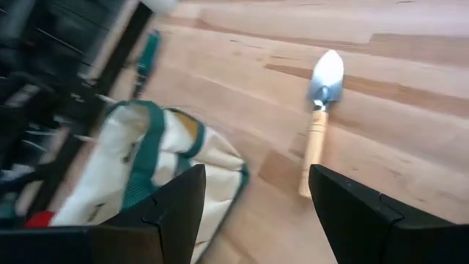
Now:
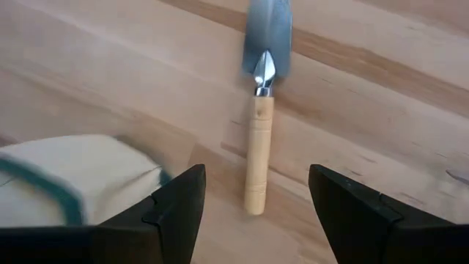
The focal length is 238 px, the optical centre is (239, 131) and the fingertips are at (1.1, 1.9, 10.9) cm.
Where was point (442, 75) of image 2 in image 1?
[460, 95]
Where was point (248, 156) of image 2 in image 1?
[304, 155]
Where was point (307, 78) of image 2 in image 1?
[353, 103]
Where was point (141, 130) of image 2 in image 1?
[237, 142]
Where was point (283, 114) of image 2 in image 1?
[335, 127]
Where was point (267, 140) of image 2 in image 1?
[320, 140]
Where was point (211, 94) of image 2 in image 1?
[286, 116]
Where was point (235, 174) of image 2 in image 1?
[296, 172]
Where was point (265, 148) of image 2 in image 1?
[317, 145]
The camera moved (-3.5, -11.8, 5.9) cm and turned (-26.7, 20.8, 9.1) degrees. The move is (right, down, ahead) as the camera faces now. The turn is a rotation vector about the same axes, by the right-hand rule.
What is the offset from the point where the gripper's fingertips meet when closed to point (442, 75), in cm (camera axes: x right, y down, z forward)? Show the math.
In image 1: (460, 95)
Lens distortion: small
Without the rotation = (460, 95) rotated by (26.7, -20.8, -9.1) degrees = (346, -42)
Parallax in y = -42 - 75 = -117 px
Pixels from centre = -42 - 131 = -173 px
Depth = (focal length * move down - pixels from centre * move ahead) / parallax = (238 * (-11.8) - (-173) * 5.9) / (-117) = (-2808.4 - (-1020.7)) / (-117) = -1787.7 / (-117) = 15.3 cm
Right of the camera ~ 13.3 cm
Down from the camera ~ -3.7 cm
Offset = (right, down, depth) - fingertips = (13.3, -3.7, 15.3) - (1.1, 1.9, 10.9) = (12.2, -5.6, 4.4) cm
Between the fingers? no
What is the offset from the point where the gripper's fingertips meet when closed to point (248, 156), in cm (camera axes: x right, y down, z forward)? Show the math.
In image 1: (304, 155)
Lens distortion: small
Without the rotation = (304, 155) rotated by (26.7, -20.8, -9.1) degrees = (210, 36)
Parallax in y = 36 - 156 = -120 px
Pixels from centre = 36 - 131 = -95 px
Depth = (focal length * move down - pixels from centre * move ahead) / parallax = (238 * (-11.8) - (-95) * 5.9) / (-120) = (-2808.4 - (-560.5)) / (-120) = -2247.9 / (-120) = 18.7 cm
Right of the camera = (x - centre x) * depth / focal length = (248 - 239) * 18.7 / 238 = 0.7 cm
Down from the camera = (y - centre y) * depth / focal length = (156 - 131) * 18.7 / 238 = 2.0 cm
Offset = (right, down, depth) - fingertips = (0.7, 2.0, 18.7) - (1.1, 1.9, 10.9) = (-0.4, 0.1, 7.8) cm
Between the fingers? no
